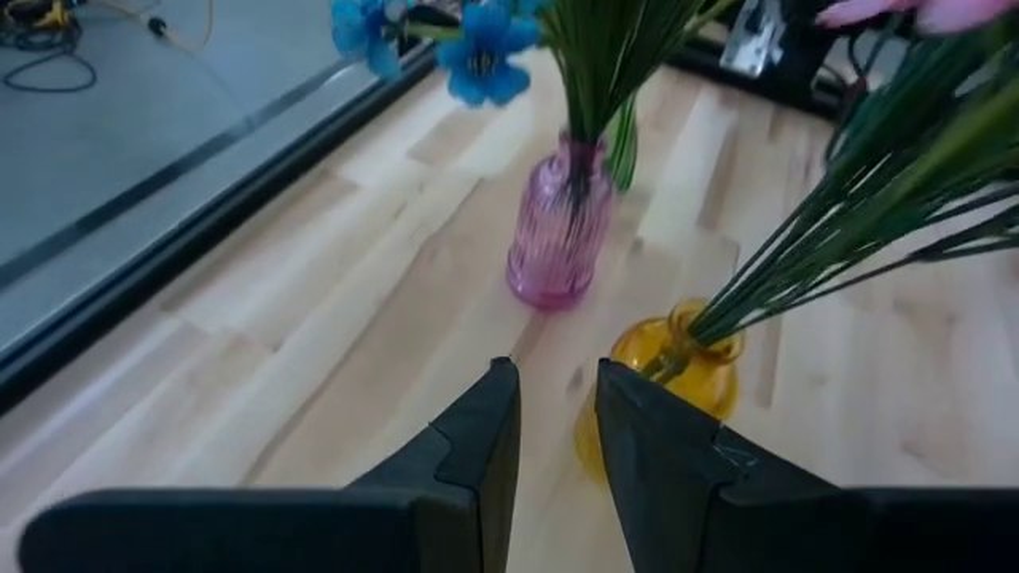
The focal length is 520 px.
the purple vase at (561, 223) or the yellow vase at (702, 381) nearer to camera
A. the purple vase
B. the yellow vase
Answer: B
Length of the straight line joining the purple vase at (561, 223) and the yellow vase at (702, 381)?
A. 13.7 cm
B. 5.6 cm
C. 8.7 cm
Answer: A
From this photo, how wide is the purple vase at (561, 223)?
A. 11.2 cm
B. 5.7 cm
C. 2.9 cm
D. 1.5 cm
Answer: B
